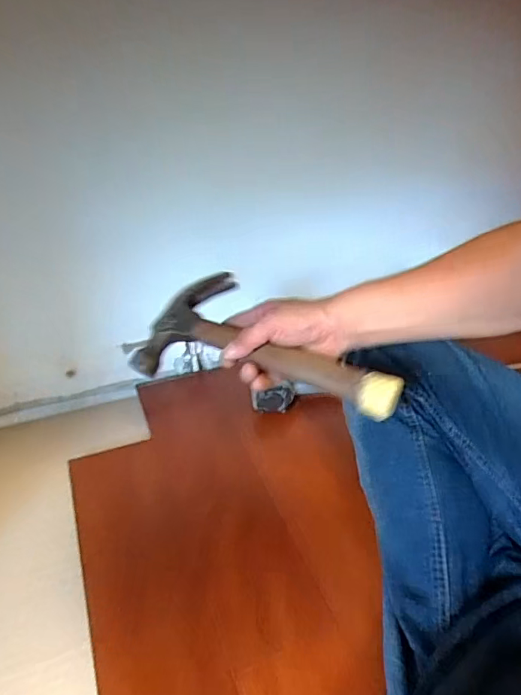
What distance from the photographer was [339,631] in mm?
507

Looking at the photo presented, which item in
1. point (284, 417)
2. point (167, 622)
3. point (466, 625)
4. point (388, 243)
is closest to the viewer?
point (466, 625)

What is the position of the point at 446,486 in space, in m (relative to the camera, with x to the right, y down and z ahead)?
(0.194, 0.146, 0.484)

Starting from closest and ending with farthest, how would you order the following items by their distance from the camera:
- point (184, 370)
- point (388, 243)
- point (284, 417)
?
point (284, 417) < point (184, 370) < point (388, 243)

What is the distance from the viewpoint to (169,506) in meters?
0.632

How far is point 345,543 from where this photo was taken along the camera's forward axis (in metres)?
0.593

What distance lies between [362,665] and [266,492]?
23.2 centimetres

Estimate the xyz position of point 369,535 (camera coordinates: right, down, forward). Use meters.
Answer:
(0.141, 0.244, 0.604)

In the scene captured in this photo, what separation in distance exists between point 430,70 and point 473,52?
96mm

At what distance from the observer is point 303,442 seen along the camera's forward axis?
2.410 ft

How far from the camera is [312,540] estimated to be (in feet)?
1.938

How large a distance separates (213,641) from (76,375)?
0.476m

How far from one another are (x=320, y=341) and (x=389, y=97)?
0.616m

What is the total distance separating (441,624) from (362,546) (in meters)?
0.166

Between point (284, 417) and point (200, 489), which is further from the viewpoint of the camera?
point (284, 417)

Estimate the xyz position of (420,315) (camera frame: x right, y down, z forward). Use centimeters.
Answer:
(15.7, -3.2, 45.8)

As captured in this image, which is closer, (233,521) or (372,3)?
(233,521)

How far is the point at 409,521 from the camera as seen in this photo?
0.489m

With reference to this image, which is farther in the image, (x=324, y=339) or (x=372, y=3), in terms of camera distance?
(x=372, y=3)

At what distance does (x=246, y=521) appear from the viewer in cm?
60.6

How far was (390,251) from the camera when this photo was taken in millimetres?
1073

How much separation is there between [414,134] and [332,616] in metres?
0.906

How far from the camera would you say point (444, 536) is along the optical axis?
0.463 m
